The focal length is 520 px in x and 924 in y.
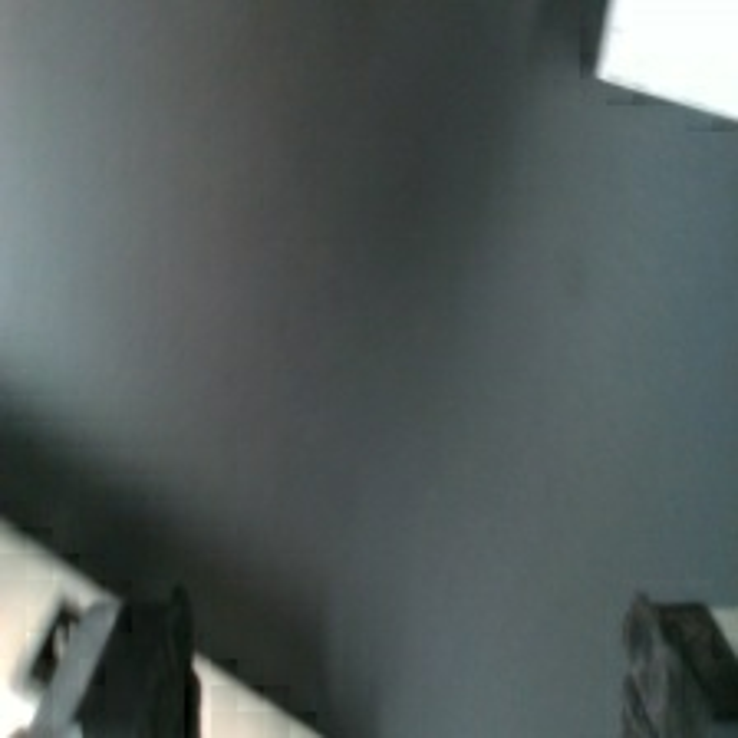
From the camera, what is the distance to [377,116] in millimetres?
136

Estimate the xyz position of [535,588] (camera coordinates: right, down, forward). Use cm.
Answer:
(5.1, 4.0, 16.5)

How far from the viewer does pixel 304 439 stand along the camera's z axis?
0.154m

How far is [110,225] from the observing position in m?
0.141

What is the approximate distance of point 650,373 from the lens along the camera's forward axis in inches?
5.98

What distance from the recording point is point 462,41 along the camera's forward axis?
0.437ft

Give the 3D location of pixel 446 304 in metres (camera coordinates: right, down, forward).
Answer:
(0.020, -0.009, 0.147)

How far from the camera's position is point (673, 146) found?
0.139 meters

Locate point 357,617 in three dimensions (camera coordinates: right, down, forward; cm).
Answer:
(-0.5, 4.6, 16.6)

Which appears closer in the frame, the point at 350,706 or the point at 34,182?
the point at 34,182

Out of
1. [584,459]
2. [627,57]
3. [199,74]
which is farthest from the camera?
[584,459]

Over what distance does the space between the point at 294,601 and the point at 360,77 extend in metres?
0.092

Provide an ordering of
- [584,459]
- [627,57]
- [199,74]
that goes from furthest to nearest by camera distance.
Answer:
[584,459], [199,74], [627,57]

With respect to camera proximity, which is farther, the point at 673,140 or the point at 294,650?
the point at 294,650

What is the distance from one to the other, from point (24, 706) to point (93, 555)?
0.029 m

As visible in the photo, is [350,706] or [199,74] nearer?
[199,74]

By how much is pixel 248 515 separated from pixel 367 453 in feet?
0.125

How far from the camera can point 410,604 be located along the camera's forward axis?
0.166m

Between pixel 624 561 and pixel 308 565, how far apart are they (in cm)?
9.9

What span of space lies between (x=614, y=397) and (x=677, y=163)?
0.040 meters

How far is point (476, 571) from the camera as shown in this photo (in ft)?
0.537

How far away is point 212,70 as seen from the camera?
0.134 meters
